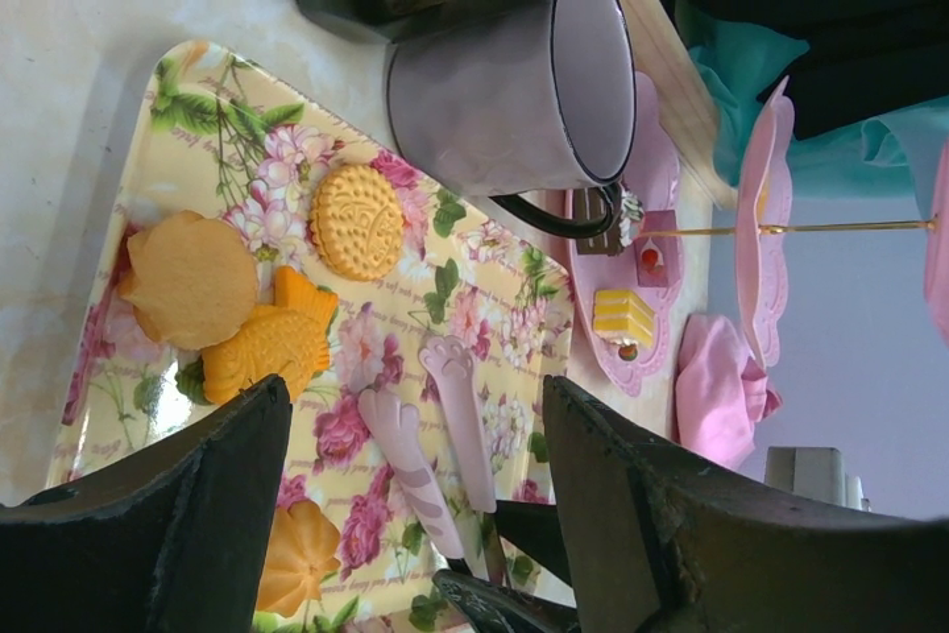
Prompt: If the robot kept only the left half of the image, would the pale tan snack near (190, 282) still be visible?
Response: Yes.

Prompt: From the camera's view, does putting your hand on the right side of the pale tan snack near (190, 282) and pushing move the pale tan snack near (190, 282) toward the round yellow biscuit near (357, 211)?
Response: No.

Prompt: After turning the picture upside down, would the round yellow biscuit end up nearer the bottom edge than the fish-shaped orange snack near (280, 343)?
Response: Yes.

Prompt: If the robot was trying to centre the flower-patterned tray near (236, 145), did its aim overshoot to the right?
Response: Yes.

